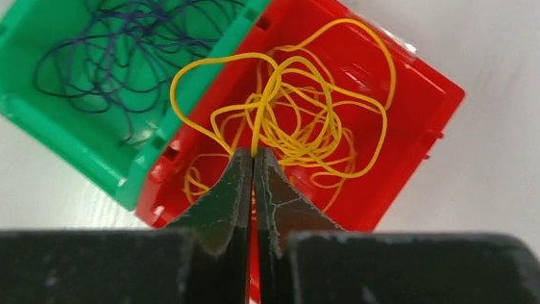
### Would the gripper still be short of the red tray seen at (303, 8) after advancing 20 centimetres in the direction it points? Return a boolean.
False

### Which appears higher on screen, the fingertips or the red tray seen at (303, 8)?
The red tray seen at (303, 8)

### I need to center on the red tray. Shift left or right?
right

